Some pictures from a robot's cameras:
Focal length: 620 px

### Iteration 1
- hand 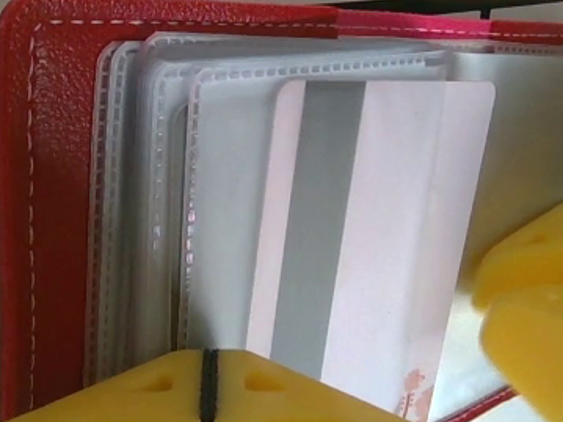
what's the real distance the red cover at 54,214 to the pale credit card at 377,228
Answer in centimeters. Approximately 6.1 centimetres.
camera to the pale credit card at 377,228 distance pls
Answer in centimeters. The camera is 11.6 centimetres from the pale credit card at 377,228.

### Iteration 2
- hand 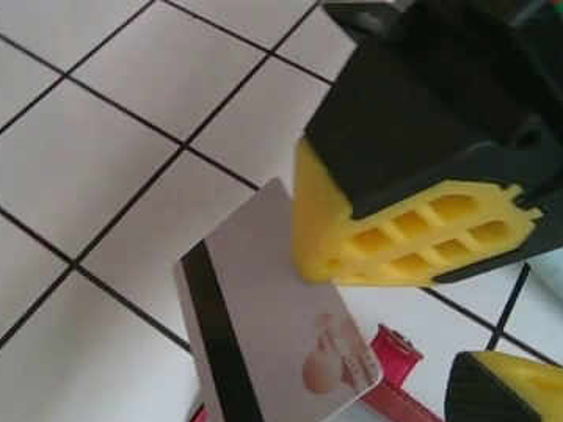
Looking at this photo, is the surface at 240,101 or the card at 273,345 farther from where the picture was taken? The surface at 240,101.

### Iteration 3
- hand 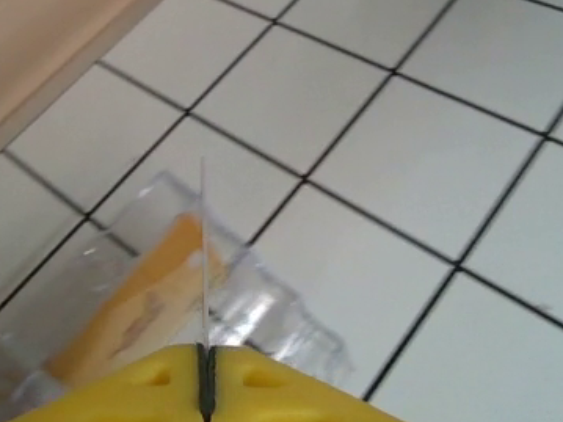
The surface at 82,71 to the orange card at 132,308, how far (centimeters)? Roughly 26.1 centimetres in a straight line.
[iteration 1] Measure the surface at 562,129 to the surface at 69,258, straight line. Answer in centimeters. I get 12.4 centimetres.
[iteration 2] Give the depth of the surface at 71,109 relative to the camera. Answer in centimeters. 38.1 centimetres.
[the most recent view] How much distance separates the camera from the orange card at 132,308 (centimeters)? Roughly 26.6 centimetres.
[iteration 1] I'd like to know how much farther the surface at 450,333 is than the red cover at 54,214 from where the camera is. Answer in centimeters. The surface at 450,333 is 7.6 centimetres farther back.
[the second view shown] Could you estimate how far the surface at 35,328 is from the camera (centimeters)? Close to 30.7 centimetres.
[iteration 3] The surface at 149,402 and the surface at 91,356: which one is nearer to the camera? The surface at 149,402 is closer to the camera.
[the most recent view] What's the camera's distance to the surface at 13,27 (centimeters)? It's roughly 42.8 centimetres from the lens.
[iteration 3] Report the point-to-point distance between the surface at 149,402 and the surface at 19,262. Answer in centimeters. My estimate is 34.3 centimetres.
